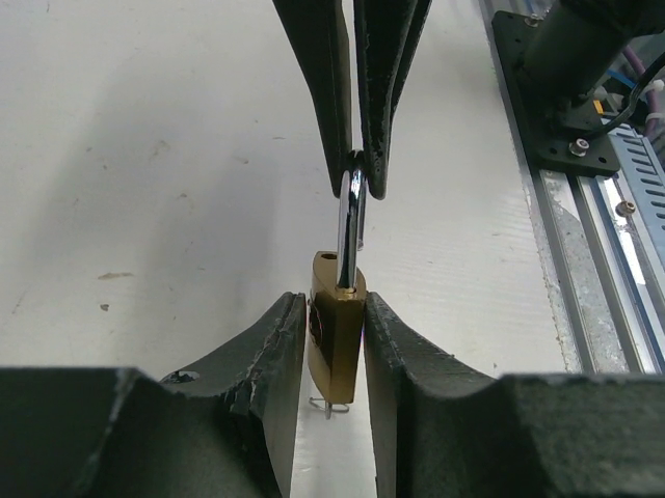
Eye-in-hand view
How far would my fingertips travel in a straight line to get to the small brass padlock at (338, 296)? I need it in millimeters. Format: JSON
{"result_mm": 21}

